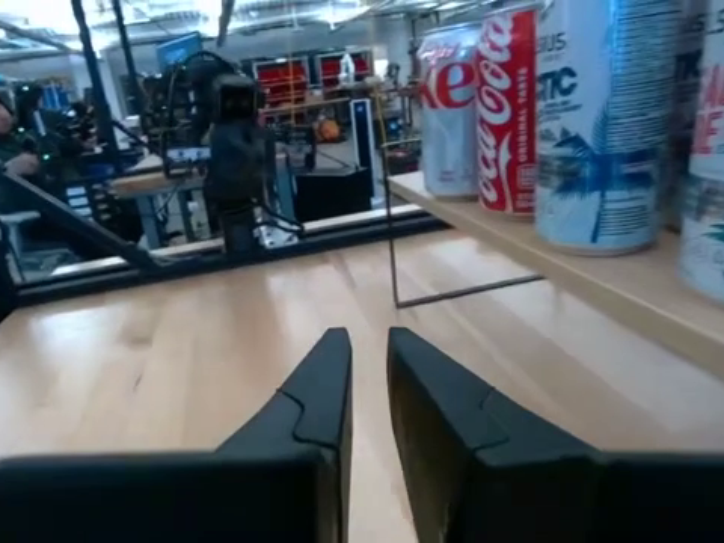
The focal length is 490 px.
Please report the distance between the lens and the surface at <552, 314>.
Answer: About 506 mm
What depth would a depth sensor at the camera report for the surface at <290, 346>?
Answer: About 496 mm
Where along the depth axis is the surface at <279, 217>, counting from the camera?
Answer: About 773 mm
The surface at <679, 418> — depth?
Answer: About 352 mm
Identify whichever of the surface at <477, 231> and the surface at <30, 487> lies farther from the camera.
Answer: The surface at <477, 231>
